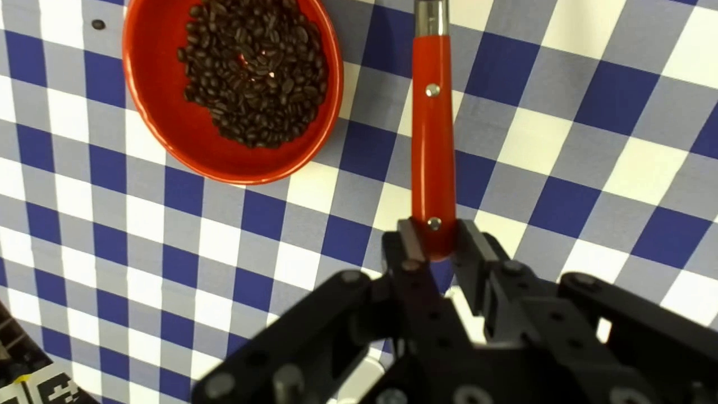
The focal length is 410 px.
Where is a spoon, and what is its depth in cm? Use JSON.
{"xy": [432, 141], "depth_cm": 16.4}
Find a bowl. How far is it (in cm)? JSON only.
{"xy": [155, 83], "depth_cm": 31.5}
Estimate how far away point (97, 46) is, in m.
0.354
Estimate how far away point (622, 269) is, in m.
0.332
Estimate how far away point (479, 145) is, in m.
0.319
